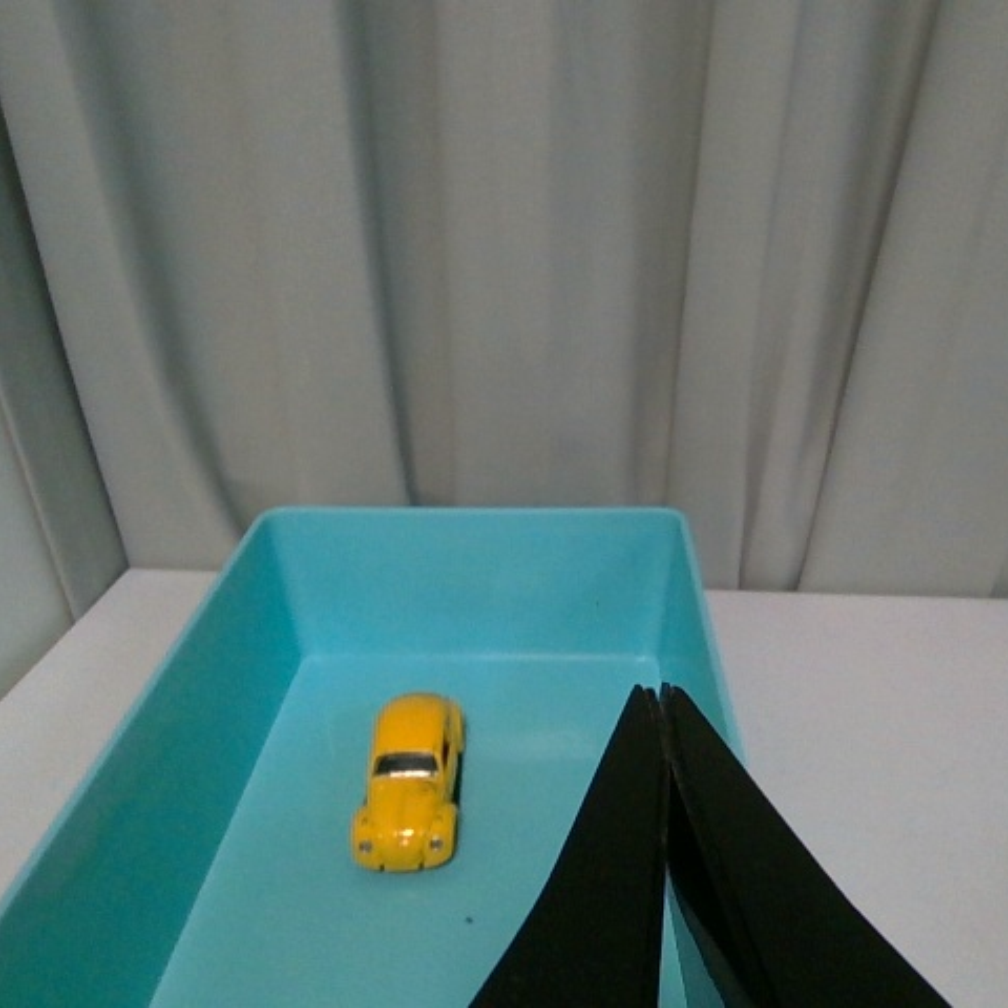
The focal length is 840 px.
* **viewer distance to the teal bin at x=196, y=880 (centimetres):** 37
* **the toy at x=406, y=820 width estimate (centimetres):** 4
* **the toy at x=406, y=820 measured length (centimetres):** 9
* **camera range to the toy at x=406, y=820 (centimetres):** 38
